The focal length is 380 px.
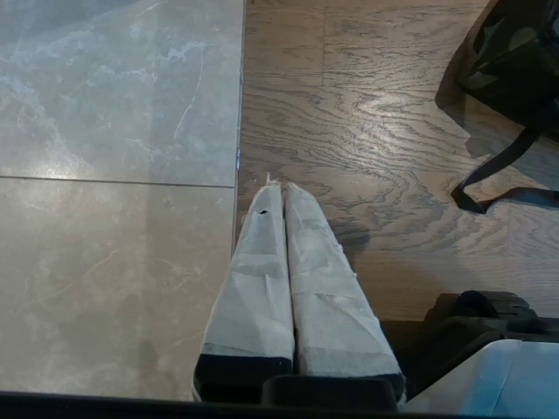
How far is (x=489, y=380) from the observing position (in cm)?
36.1

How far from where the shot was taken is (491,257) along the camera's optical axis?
2.040 feet

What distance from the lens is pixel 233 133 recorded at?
23.62 inches

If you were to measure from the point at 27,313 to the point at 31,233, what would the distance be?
134 millimetres

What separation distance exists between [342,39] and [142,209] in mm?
421

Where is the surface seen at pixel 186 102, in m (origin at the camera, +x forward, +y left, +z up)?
(0.596, 0.150, 0.173)

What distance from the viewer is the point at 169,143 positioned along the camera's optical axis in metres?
0.593

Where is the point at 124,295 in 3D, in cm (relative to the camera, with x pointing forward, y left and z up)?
(58.5, 25.0, -14.0)

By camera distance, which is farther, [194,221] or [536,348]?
[194,221]

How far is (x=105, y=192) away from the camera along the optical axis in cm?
58.6

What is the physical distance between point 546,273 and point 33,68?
2.930 ft

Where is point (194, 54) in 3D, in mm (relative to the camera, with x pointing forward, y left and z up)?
(598, 137, 250)

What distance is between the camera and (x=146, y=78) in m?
0.593

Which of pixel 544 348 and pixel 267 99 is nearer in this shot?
pixel 544 348

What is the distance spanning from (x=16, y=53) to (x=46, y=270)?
1.185 feet

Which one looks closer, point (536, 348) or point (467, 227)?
point (536, 348)

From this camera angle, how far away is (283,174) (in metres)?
0.605

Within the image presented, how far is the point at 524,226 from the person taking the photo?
2.049ft

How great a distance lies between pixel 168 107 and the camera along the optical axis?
594 millimetres

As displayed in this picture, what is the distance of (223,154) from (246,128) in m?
0.056

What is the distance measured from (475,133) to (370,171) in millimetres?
176
